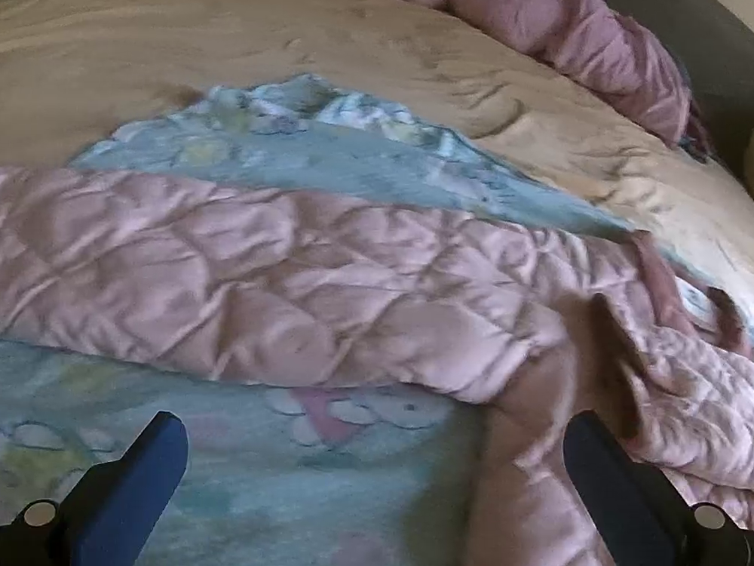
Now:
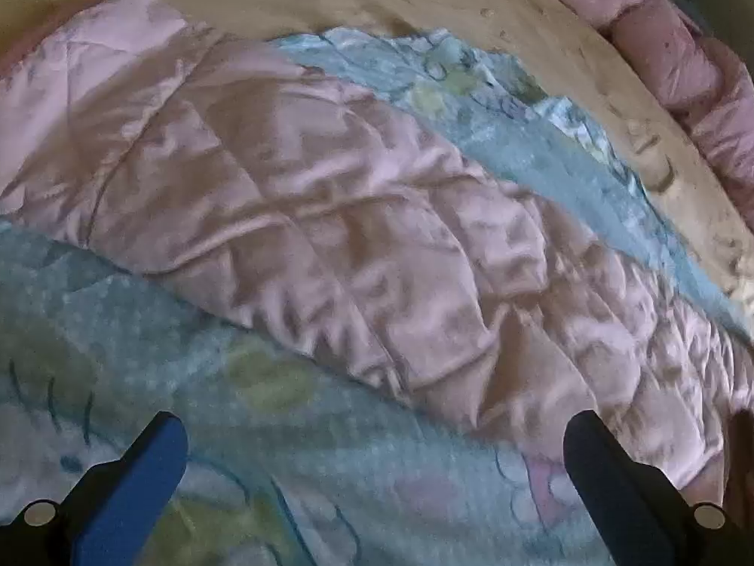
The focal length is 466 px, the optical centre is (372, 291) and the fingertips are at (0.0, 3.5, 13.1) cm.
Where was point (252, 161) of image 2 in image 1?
[43, 250]
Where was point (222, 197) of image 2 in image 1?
[26, 277]
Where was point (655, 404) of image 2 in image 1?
[405, 317]
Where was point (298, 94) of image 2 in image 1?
[71, 197]
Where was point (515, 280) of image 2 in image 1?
[246, 262]
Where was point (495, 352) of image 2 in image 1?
[219, 316]
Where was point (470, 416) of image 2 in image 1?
[208, 365]
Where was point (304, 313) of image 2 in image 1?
[75, 327]
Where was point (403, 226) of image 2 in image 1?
[135, 256]
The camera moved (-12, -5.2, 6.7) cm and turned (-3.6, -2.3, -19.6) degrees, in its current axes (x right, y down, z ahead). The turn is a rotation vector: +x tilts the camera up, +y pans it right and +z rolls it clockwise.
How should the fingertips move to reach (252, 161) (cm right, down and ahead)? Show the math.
In image 1: (43, 250)
Lens distortion: too large to triangulate
Estimated depth ≈ 15.7 cm
Right of the camera ≈ -4.3 cm
Down from the camera ≈ -4.6 cm
From the fingertips = (right, down, depth) − fingertips = (-4.3, -4.6, 15.7) − (0.0, 3.5, 13.1) = (-4.3, -8.1, 2.6) cm
Between the fingers? no
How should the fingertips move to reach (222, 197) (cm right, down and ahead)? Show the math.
In image 1: (26, 277)
Lens distortion: too large to triangulate
Estimated depth ≈ 14.4 cm
Right of the camera ≈ -4.9 cm
Down from the camera ≈ -3.0 cm
From the fingertips = (right, down, depth) − fingertips = (-4.9, -3.0, 14.4) − (0.0, 3.5, 13.1) = (-4.9, -6.5, 1.3) cm
Between the fingers? no
